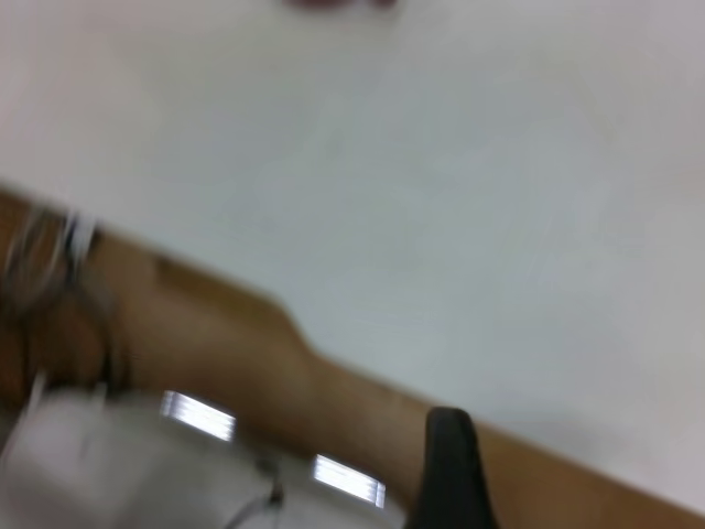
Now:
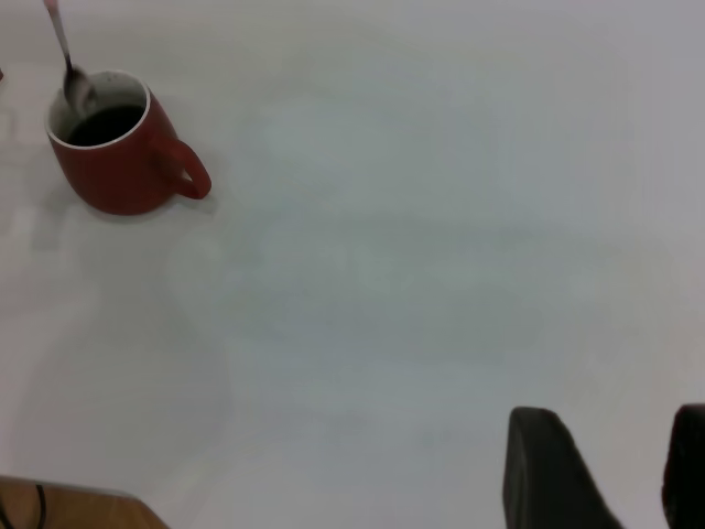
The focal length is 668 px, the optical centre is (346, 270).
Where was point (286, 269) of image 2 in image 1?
[457, 133]
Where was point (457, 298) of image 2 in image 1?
[630, 203]
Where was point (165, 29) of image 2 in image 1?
out of view
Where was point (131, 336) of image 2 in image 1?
[296, 171]
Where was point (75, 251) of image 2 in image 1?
[254, 70]
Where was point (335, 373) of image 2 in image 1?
[482, 253]
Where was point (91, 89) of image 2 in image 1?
out of view
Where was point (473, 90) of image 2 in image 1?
out of view
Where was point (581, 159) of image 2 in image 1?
out of view
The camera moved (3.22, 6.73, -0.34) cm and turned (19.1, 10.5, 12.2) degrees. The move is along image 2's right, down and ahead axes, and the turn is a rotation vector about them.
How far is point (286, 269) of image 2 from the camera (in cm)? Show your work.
In image 1: (457, 133)
Lens distortion: small
Corrected for the turn = (457, 133) rotated by (-19.1, -10.5, -12.2) degrees = (326, 350)
Parallax in y = 350 − 269 = 81 px
Pixels from centre = 350 − 270 = 80 px
Depth = (focal length × move down − pixels from centre × move ahead) / parallax = (668 × 6.73 − 80 × (-0.34)) / 81 = (4495.64 − (-27.2)) / 81 = 4522.84 / 81 = 55.8 cm
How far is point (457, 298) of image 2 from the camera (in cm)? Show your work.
In image 1: (630, 203)
Lens distortion: small
Corrected for the turn = (630, 203) rotated by (-19.1, -10.5, -12.2) degrees = (500, 381)
Parallax in y = 381 − 298 = 83 px
Pixels from centre = 381 − 270 = 111 px
Depth = (focal length × move down − pixels from centre × move ahead) / parallax = (668 × 6.73 − 111 × (-0.34)) / 83 = (4495.64 − (-37.74)) / 83 = 4533.38 / 83 = 54.6 cm
